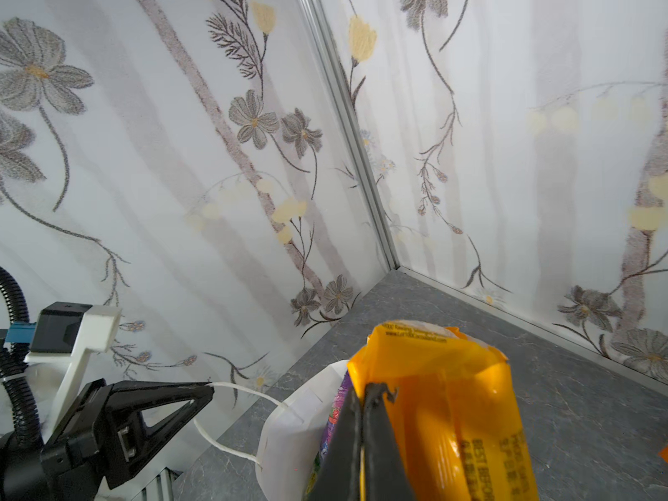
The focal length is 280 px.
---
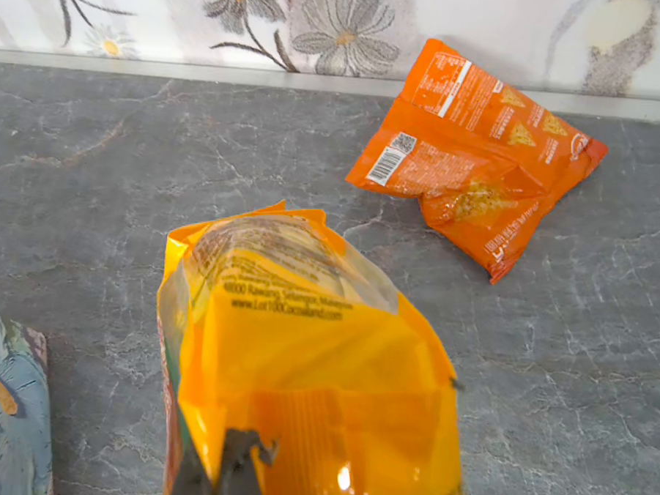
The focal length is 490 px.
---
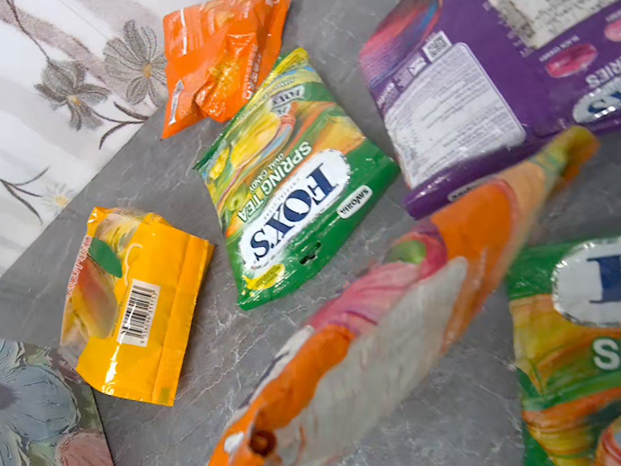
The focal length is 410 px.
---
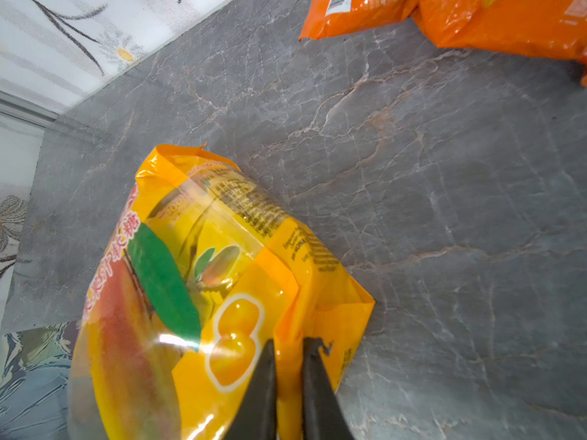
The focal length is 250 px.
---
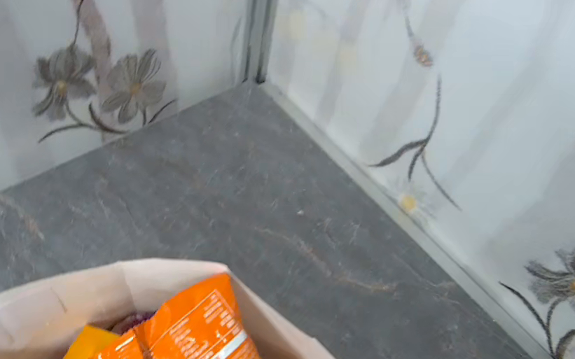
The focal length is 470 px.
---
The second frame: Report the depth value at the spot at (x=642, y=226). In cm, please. 41.1 cm
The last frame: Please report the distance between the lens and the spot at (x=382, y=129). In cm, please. 63.7 cm
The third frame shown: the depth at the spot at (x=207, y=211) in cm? 38.4 cm
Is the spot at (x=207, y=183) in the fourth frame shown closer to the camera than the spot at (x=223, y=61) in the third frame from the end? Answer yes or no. yes
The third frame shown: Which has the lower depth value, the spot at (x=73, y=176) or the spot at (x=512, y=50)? the spot at (x=512, y=50)
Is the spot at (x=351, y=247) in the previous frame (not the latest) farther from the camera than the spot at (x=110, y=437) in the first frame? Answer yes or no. no
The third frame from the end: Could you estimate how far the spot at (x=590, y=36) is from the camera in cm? 21.9 cm
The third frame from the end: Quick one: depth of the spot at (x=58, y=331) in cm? 48.3 cm
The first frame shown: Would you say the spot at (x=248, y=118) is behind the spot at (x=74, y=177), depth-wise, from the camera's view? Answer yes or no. yes
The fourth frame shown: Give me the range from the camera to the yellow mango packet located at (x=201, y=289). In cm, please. 10.3 cm
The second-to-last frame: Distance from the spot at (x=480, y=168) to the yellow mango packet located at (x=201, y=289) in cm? 12.9 cm
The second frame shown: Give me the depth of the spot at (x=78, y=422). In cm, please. 36.4 cm
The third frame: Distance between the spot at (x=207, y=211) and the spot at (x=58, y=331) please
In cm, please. 29.0 cm
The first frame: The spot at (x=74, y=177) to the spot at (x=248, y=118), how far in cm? 28.7 cm
